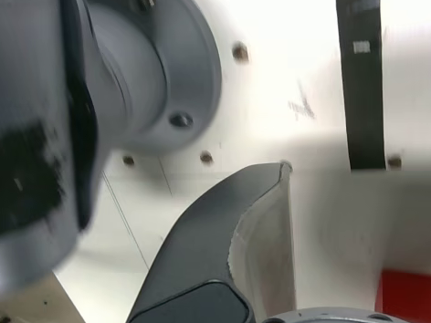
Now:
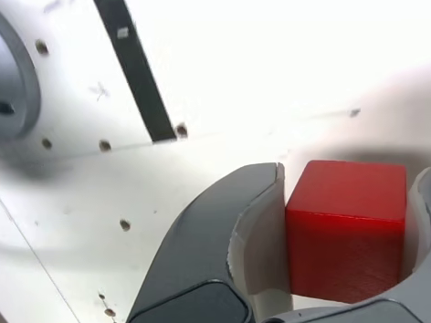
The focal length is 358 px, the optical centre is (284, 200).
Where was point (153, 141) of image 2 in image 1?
[352, 169]
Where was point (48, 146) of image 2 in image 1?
[207, 161]
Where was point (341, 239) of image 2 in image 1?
out of view
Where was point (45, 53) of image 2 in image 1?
[242, 60]
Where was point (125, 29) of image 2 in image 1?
[366, 43]
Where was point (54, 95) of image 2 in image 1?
[236, 106]
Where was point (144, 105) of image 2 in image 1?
[356, 129]
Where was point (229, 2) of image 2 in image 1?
out of view
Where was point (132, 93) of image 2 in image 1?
[346, 115]
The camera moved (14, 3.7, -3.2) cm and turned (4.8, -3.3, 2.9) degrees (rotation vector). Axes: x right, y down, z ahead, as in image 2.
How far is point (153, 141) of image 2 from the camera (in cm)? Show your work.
Match in image 1: (352, 169)
Lens distortion: small
With the camera's turn undone = (352, 169) rotated by (-4.8, 3.3, -2.9) degrees = (372, 195)
Shift in x = 372 - 153 = 219 px
Pixels from centre = 372 - 284 = 88 px
Depth = (focal length * move right - pixels from centre * move ahead) / shift = (358 * 14 - 88 * (-3.2)) / 219 = (5012 - (-281.6)) / 219 = 5293.6 / 219 = 24.2 cm
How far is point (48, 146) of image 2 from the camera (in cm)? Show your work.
Match in image 1: (207, 161)
Lens distortion: small
With the camera's turn undone = (207, 161) rotated by (-4.8, 3.3, -2.9) degrees = (228, 195)
Shift in x = 228 - 48 = 180 px
Pixels from centre = 228 - 284 = -56 px
Depth = (focal length * move right - pixels from centre * move ahead) / shift = (358 * 14 - (-56) * (-3.2)) / 180 = (5012 - 179.2) / 180 = 4832.8 / 180 = 26.8 cm
